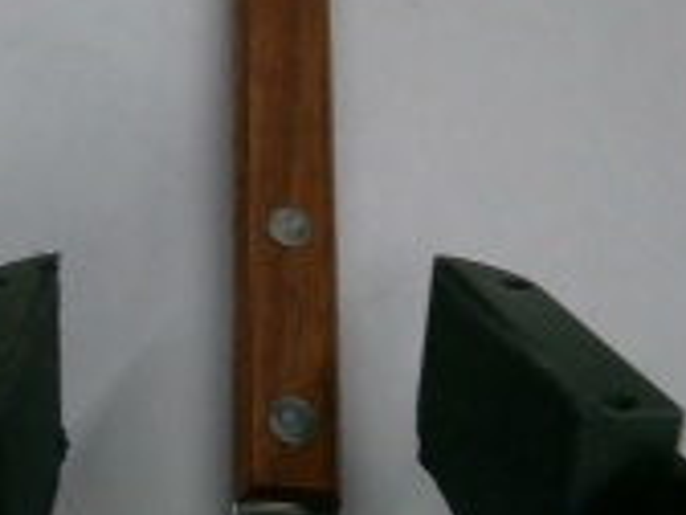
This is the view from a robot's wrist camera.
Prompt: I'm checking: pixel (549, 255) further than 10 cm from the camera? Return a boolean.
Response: true

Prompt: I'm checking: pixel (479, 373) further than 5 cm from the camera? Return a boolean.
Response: true

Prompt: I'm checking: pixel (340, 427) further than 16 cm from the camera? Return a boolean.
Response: false

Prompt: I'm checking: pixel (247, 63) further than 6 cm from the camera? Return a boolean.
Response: true

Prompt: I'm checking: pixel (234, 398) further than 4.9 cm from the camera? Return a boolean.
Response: true

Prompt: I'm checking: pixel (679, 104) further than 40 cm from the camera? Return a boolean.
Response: false

